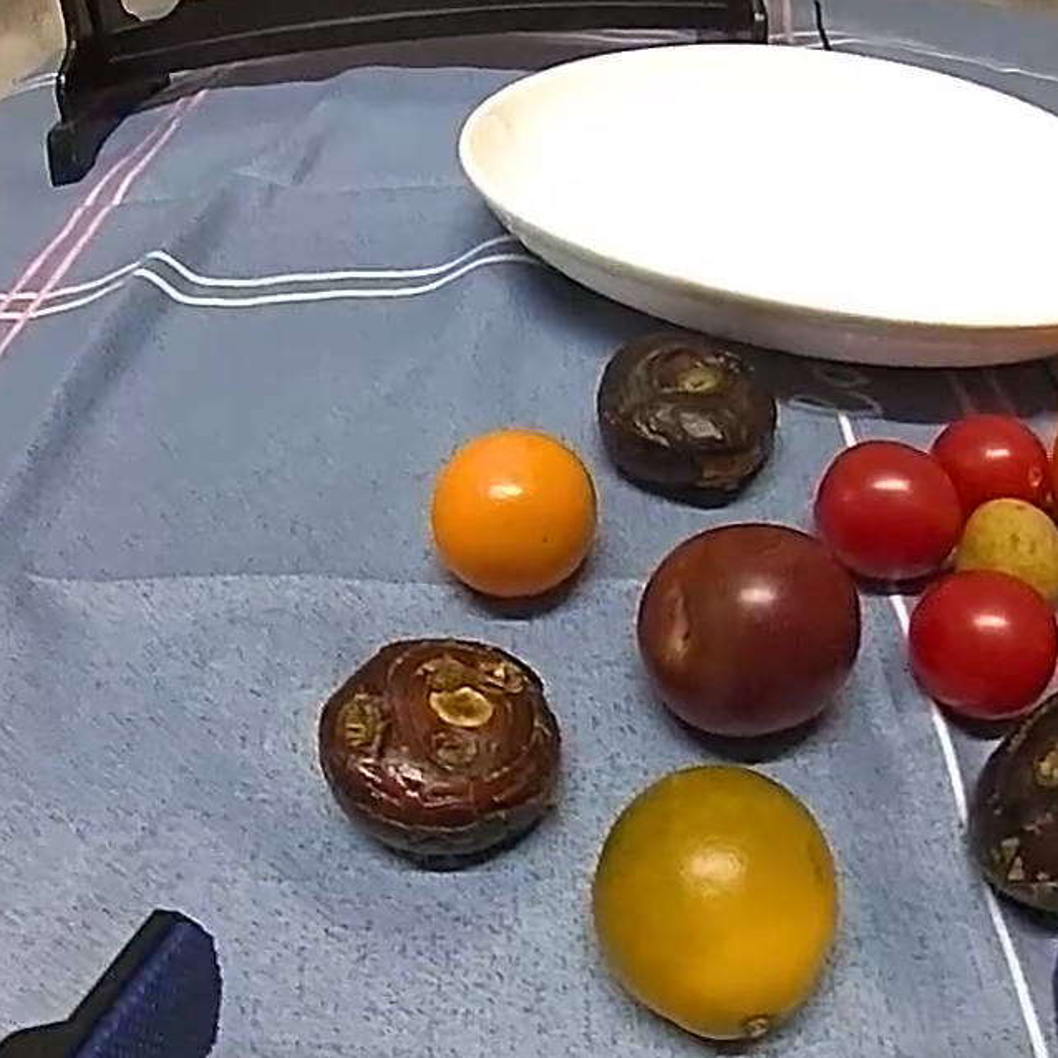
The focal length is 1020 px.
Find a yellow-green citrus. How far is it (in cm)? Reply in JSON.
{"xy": [712, 902], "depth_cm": 13.9}
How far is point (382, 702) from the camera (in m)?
0.17
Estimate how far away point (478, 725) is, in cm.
17.3
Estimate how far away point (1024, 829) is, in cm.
16.2
